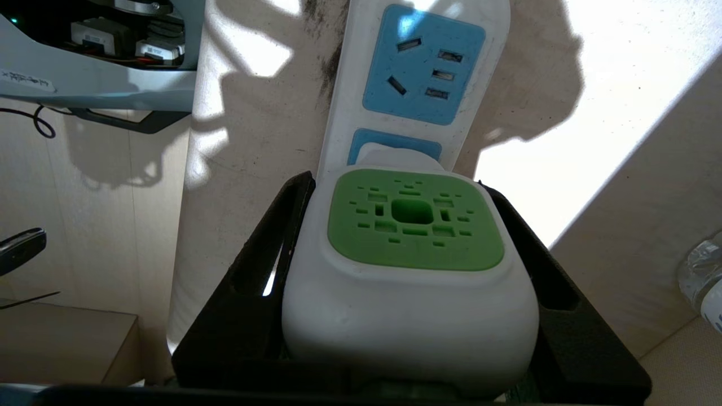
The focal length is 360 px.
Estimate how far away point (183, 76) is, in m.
0.64
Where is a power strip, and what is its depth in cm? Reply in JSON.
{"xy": [419, 52], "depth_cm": 12.0}
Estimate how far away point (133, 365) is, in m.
1.35
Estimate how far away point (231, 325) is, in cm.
7.3
